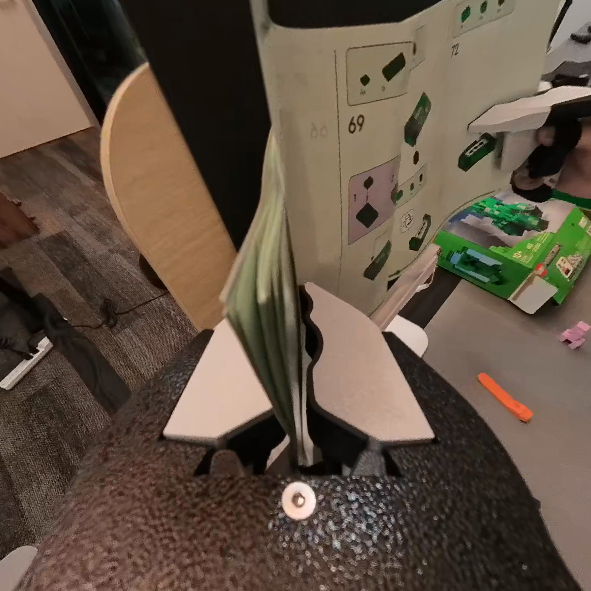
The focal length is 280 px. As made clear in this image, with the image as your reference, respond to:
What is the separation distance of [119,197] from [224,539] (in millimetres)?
113

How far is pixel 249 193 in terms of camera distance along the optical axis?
142mm

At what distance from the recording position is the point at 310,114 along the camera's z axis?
119mm

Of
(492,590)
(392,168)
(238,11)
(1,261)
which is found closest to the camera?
(492,590)

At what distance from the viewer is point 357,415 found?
0.221 ft

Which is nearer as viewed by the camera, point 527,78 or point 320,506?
point 320,506

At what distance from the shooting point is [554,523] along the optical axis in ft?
0.967

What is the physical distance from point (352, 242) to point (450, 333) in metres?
0.366

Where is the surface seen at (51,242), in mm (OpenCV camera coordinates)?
(-1479, -317, 1715)

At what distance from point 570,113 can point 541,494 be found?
38.8cm

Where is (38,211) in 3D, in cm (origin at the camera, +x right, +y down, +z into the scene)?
(-174.0, -56.2, 192.7)

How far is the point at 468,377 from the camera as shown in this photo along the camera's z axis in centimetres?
40.3

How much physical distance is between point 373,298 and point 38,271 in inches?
78.87

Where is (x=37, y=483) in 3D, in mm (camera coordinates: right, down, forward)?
(-856, 625, 906)

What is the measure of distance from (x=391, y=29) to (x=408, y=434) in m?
0.179

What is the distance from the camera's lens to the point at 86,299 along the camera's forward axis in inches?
55.57

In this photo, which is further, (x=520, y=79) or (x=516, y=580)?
(x=520, y=79)

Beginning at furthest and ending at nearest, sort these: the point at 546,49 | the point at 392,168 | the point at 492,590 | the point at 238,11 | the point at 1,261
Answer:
the point at 1,261 → the point at 546,49 → the point at 392,168 → the point at 238,11 → the point at 492,590

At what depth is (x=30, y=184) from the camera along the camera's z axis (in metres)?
2.171

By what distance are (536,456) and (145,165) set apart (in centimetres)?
48.6

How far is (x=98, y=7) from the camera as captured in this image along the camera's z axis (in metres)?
2.530

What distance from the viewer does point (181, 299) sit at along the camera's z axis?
5.33 inches
